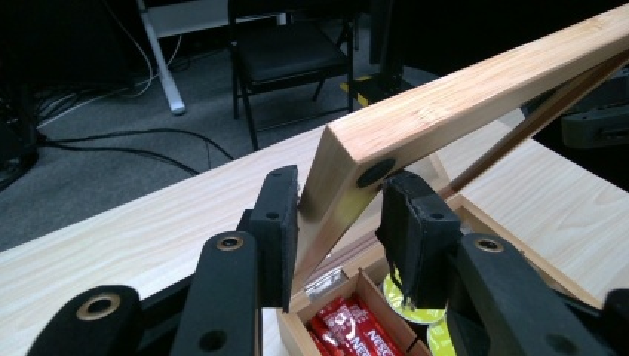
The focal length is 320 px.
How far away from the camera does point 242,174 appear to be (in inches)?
18.58

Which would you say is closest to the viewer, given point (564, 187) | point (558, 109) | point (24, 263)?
point (558, 109)

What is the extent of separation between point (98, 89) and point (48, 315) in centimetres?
185.8

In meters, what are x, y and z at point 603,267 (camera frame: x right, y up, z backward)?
(0.334, -0.104, -0.370)

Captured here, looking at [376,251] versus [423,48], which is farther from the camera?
[423,48]

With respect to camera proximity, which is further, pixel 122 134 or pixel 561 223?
pixel 122 134

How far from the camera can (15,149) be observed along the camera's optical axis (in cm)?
127.4

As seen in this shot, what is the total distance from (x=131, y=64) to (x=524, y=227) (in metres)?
2.039

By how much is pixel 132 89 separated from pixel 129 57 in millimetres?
180

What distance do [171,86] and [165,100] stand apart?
85 millimetres

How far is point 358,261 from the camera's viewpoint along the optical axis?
0.289 m

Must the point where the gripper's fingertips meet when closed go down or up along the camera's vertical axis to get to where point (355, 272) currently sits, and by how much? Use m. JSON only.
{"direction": "down", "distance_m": 0.075}

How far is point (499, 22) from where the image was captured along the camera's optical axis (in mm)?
1007

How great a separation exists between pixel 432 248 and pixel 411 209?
0.011 metres

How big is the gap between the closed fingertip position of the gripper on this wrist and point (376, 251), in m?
0.199

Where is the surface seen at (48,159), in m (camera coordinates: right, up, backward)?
(-1.163, 0.082, -1.395)

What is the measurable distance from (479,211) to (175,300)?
0.333 meters

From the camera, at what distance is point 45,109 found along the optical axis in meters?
1.647

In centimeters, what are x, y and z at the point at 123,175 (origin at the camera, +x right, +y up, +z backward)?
(-79.6, 1.0, -133.7)

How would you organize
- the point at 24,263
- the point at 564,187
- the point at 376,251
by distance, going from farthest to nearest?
the point at 564,187 → the point at 24,263 → the point at 376,251

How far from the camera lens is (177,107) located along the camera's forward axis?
1.626 meters

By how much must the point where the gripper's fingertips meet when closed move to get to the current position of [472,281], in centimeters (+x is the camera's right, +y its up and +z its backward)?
(2.2, -1.3, 5.0)

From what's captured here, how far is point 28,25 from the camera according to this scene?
1.382 m

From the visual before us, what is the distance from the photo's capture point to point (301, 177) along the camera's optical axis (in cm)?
46.7

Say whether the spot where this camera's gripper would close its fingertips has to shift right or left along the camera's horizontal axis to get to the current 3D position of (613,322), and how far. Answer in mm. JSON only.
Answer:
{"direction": "right", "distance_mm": 41}

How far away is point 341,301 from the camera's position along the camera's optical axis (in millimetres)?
285

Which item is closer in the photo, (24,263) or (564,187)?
(24,263)
